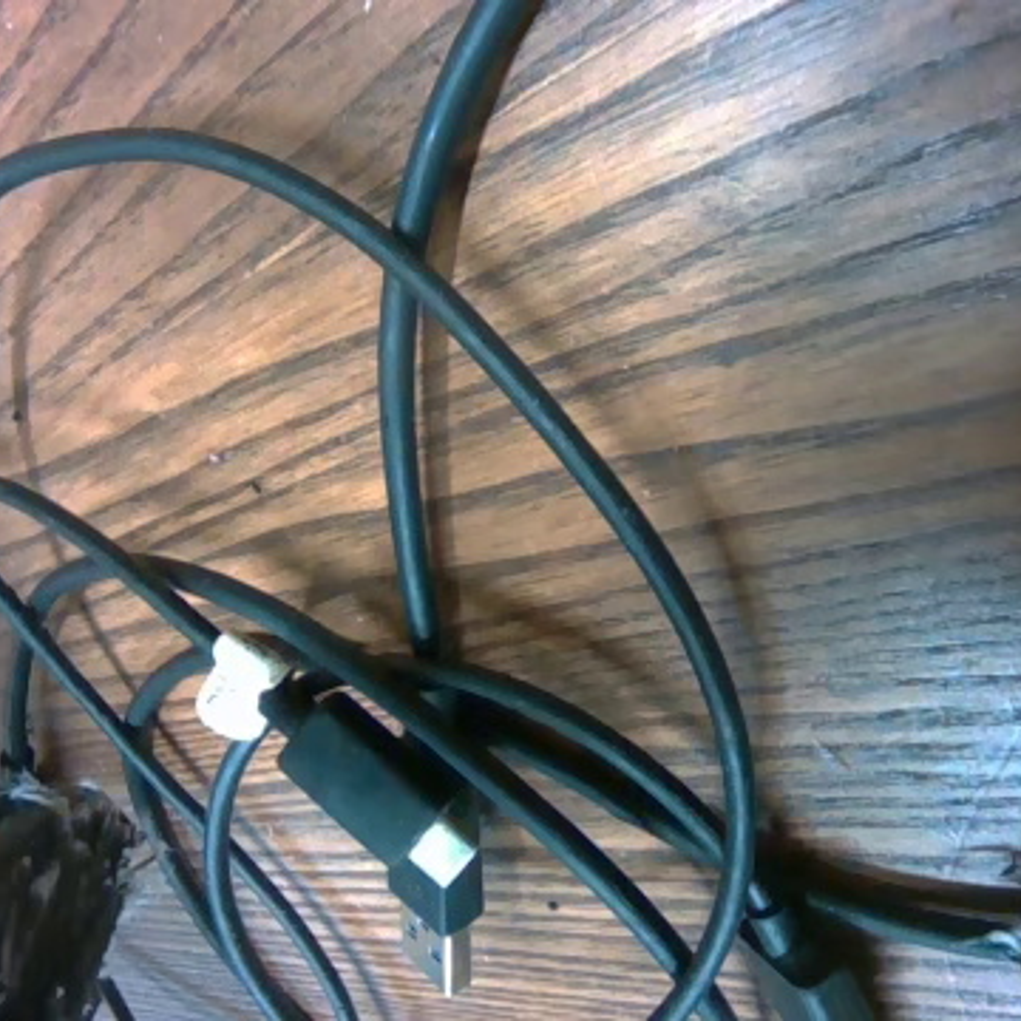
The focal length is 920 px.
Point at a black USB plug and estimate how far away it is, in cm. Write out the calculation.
Position in the image: (370, 778)
Opposite edges: (360, 845), (459, 778)
Span in the image = sqrt((459 - 360)^2 + (845 - 778)^2) = 120 px
True span ≈ 1.5 cm
Depth = focal length * true span / span in the image = 920 * 1.5 / 120 = 11.5 cm
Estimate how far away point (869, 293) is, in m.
0.08
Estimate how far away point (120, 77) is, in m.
0.11
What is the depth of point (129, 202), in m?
0.12
